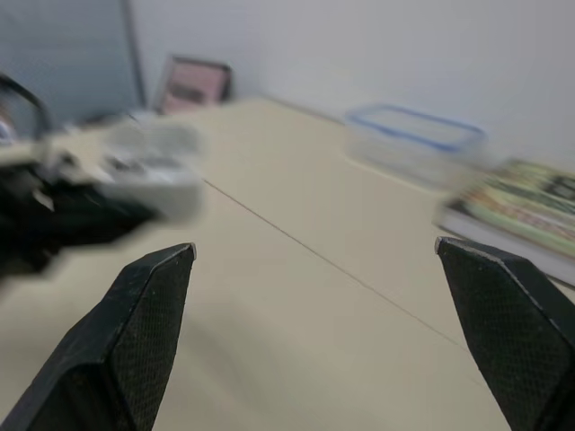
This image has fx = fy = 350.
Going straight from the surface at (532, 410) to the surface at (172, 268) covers 80 millimetres.
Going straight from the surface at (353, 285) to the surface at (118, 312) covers 310 millimetres.
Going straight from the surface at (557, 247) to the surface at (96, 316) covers 439 millimetres.
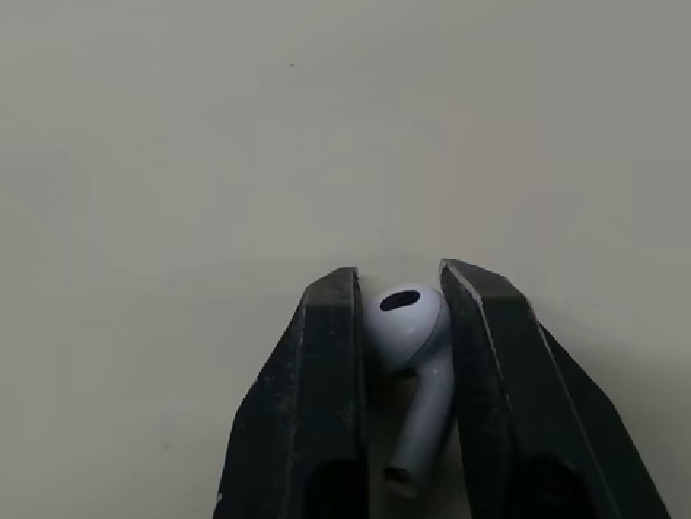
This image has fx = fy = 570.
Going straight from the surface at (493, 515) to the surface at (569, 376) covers 18 millimetres.
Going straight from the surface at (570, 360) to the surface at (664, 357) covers 34 millimetres.
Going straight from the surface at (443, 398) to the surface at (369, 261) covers 30 millimetres.
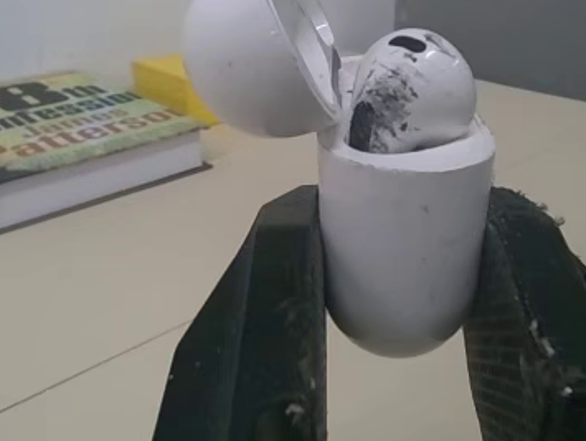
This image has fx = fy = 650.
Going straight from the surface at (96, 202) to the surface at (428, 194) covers 410 millimetres.
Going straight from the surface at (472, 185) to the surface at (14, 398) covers 259 millimetres.
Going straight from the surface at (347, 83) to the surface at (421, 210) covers 17 millimetres.
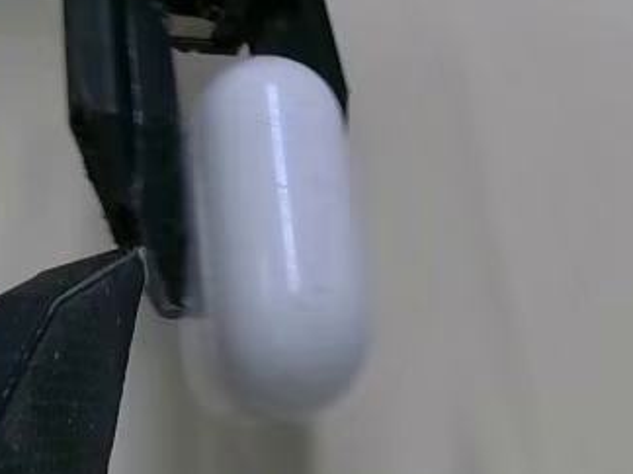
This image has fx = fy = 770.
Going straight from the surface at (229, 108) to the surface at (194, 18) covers 57 millimetres.
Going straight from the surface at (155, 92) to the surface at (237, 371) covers 49 millimetres.
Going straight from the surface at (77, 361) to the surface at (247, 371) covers 24 millimetres.
